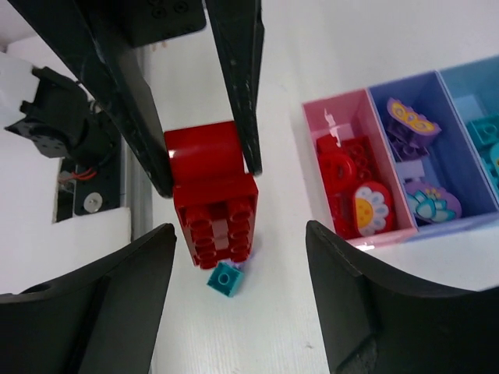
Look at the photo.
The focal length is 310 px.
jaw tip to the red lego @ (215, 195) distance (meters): 0.037
